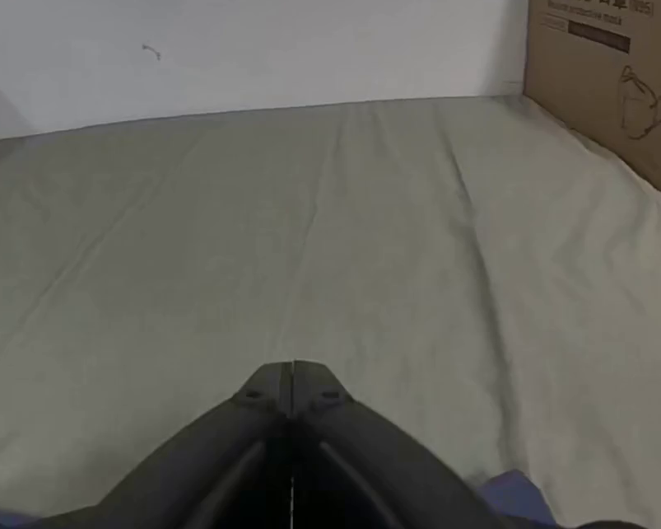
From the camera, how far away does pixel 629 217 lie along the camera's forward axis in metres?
0.584

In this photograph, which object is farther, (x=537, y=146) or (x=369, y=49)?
(x=369, y=49)

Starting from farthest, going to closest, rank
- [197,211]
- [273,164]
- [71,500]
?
[273,164] > [197,211] > [71,500]

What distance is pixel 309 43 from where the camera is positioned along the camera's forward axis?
97.0cm

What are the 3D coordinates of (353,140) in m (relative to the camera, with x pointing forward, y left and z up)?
(0.842, -0.044, 0.227)

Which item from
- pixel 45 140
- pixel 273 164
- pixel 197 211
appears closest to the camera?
pixel 197 211

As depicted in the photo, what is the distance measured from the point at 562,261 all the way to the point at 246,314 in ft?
1.190

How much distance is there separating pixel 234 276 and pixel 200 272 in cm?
4.2

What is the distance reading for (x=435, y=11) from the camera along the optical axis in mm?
956

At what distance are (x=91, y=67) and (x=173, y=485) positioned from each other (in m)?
1.123

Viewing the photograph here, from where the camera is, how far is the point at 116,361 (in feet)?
1.338

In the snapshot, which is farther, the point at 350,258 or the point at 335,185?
the point at 335,185

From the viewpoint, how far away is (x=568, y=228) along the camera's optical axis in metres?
0.569

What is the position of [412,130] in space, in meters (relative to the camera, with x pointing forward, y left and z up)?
(0.874, -0.163, 0.255)

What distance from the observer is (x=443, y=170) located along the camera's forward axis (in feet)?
2.376

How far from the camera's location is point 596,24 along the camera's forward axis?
2.428 feet

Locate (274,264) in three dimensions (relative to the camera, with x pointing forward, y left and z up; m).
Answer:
(0.534, 0.064, 0.000)

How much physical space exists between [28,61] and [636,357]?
1.272 m

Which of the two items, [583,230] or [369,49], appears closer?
[583,230]

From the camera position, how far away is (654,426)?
326 millimetres

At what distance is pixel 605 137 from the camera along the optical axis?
796 millimetres

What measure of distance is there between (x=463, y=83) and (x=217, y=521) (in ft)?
3.823

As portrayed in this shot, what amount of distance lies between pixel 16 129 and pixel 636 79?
4.572ft
